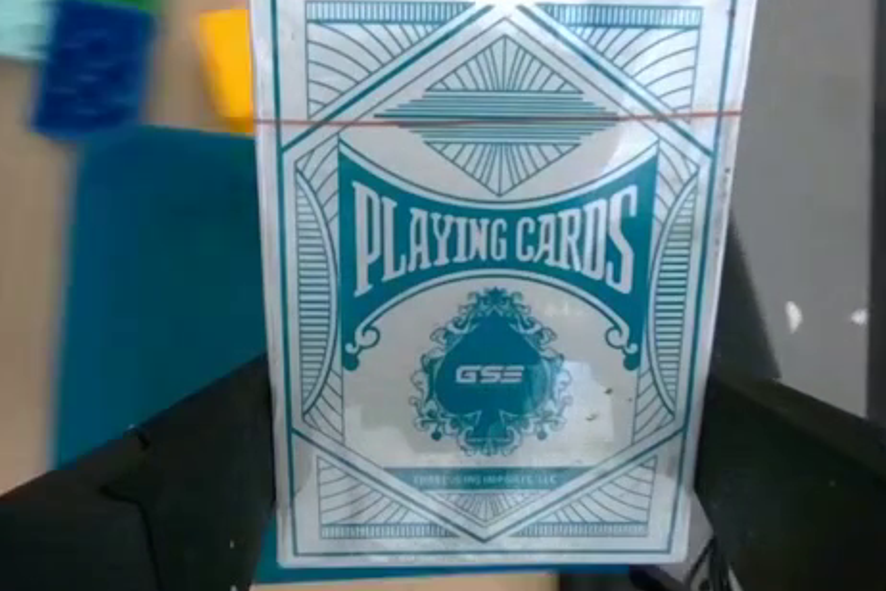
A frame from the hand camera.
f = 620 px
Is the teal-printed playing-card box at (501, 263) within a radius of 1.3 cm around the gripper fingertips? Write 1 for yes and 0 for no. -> 0
